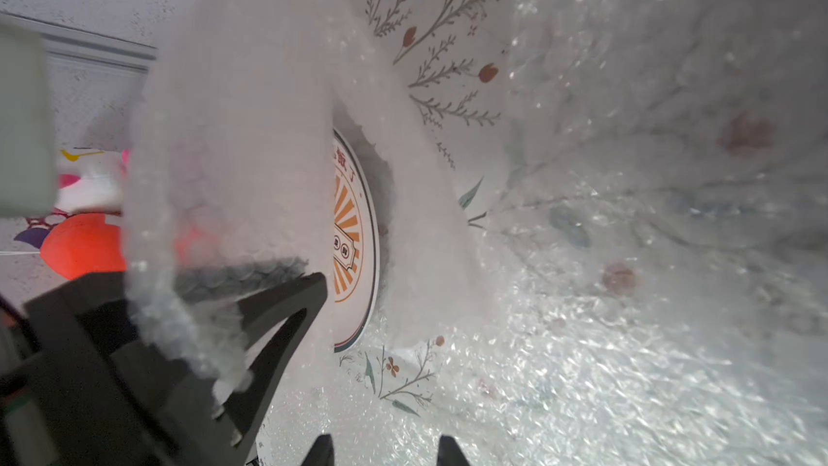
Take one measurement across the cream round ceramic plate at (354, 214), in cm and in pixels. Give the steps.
Physical size ≈ 13.4 cm
Edges: (355, 341), (356, 159)
Size in the image = √((356 − 355)² + (341 − 159)²) = 182 px
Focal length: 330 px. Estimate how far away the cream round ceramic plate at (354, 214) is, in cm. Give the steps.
Distance = focal length × physical size / size in the image = 330 × 13.4 / 182 = 24.3 cm
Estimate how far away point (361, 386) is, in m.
0.282
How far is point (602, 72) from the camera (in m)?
0.122
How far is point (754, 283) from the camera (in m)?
0.101
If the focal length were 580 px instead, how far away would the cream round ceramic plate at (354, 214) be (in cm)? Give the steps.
Distance = focal length × physical size / size in the image = 580 × 13.4 / 182 = 42.7 cm
